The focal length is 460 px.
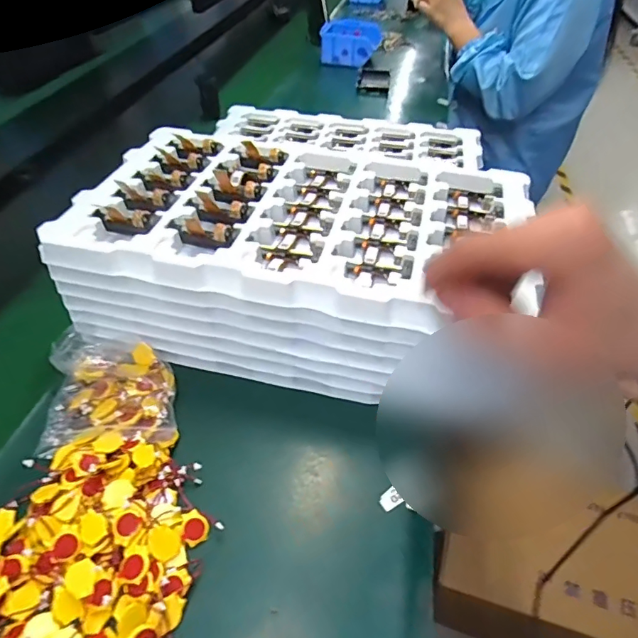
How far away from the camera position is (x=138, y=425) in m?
0.394

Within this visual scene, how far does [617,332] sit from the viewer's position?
215 mm

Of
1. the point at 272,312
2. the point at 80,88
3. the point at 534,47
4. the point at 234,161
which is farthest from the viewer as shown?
the point at 80,88

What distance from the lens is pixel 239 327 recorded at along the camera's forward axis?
405mm

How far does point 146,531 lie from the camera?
329 millimetres

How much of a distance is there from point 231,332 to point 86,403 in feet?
0.470

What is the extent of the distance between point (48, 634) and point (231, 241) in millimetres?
305

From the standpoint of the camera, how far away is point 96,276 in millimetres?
402

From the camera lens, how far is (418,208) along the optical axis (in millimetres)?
443

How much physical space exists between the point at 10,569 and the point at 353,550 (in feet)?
0.793

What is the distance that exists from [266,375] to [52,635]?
0.794ft

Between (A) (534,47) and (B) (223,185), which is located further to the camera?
(A) (534,47)

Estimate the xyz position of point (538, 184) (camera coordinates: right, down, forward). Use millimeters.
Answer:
(517, -317, 1084)

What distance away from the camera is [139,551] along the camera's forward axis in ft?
1.050

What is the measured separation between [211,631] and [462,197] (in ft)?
1.444

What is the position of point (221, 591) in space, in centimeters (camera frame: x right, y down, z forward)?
(-6.9, 19.2, 31.9)

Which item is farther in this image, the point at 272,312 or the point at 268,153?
the point at 268,153

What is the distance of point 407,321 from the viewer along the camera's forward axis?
0.351 metres

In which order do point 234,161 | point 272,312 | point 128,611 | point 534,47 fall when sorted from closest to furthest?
1. point 128,611
2. point 272,312
3. point 234,161
4. point 534,47

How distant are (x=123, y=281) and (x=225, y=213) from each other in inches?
4.39

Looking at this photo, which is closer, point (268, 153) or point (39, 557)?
point (39, 557)

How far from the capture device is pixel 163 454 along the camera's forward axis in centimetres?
37.8

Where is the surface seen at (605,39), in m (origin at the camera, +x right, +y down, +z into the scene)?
(0.582, -0.567, 0.936)
